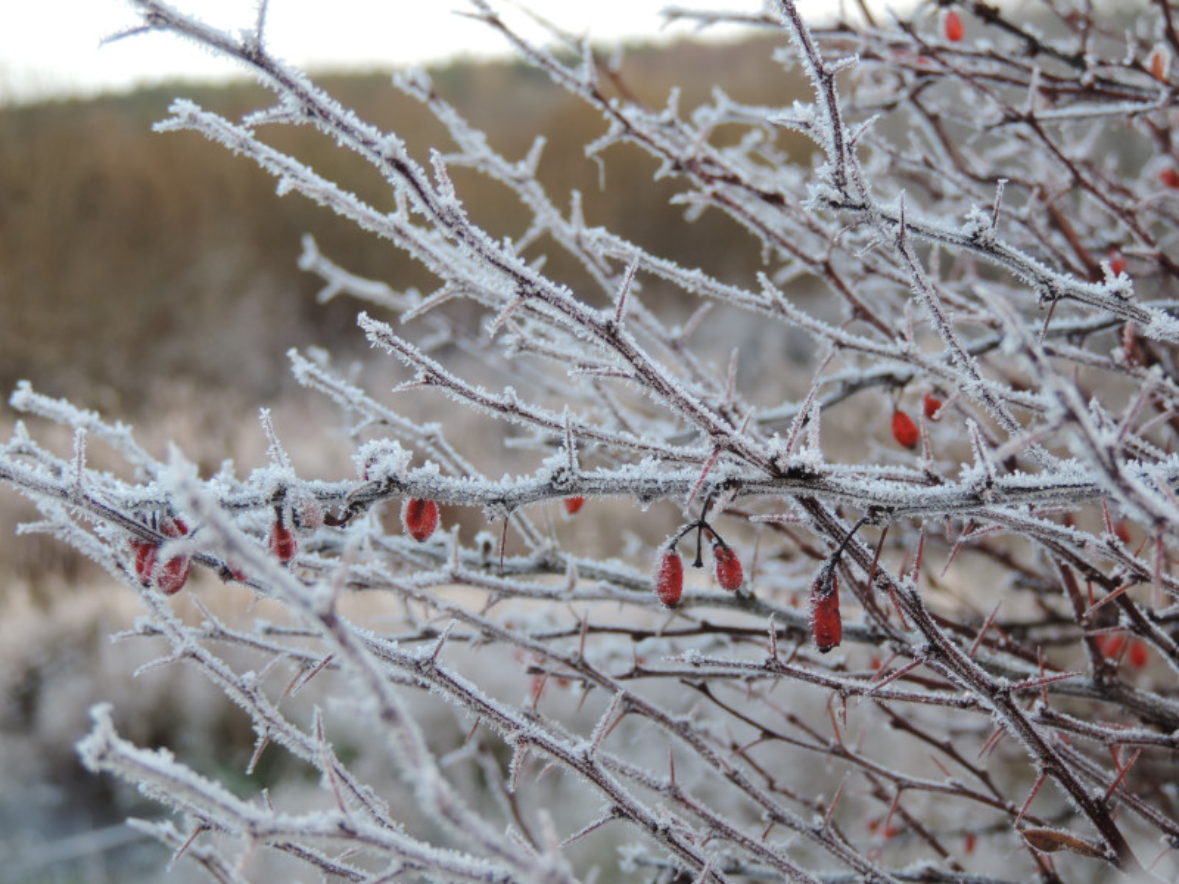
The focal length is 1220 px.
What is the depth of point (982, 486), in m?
0.169
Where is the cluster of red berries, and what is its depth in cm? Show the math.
Position in the image: (677, 565)
Opposite edges: (655, 578), (736, 551)
Apparent size = √((736 − 655)² + (578 − 551)²) = 85 px
Physical size ≈ 1.4 cm
Distance = focal length × physical size / apparent size = 1220 × 1.4 / 85 = 20.1 cm
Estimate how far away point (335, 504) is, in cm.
18.6
